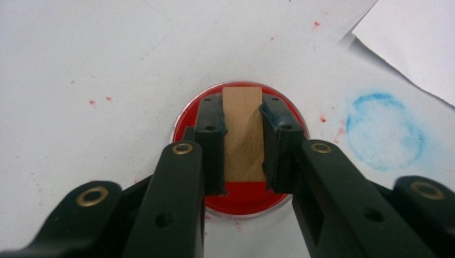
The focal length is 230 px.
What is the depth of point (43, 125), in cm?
15.9
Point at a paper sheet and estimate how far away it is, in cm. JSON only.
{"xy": [405, 30], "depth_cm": 15.9}
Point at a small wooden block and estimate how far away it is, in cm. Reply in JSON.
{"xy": [241, 98], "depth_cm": 9.8}
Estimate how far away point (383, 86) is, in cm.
15.1
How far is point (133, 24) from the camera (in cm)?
17.7
